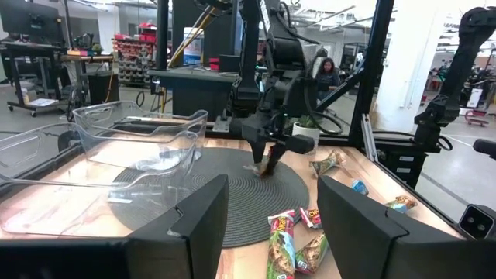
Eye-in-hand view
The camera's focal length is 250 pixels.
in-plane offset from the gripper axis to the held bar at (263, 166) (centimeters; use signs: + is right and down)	[2, 17]
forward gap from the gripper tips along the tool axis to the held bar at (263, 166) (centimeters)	38
